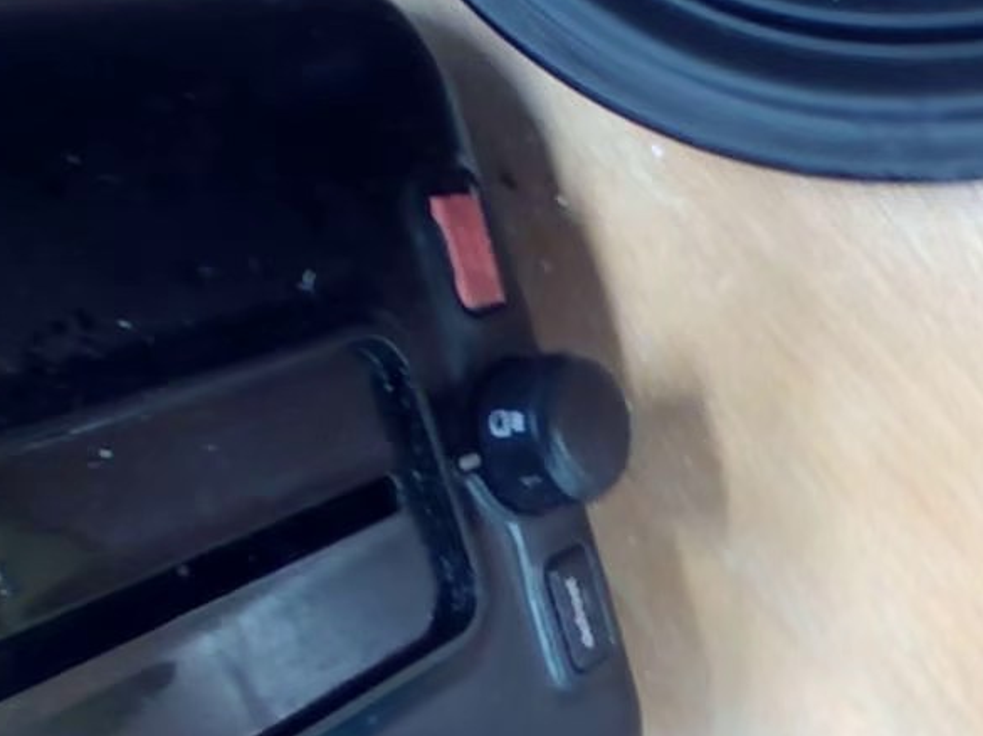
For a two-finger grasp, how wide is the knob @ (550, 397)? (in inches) 1.5 inches
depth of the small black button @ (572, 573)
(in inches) 12.1 inches
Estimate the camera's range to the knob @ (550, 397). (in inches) 11.0 inches
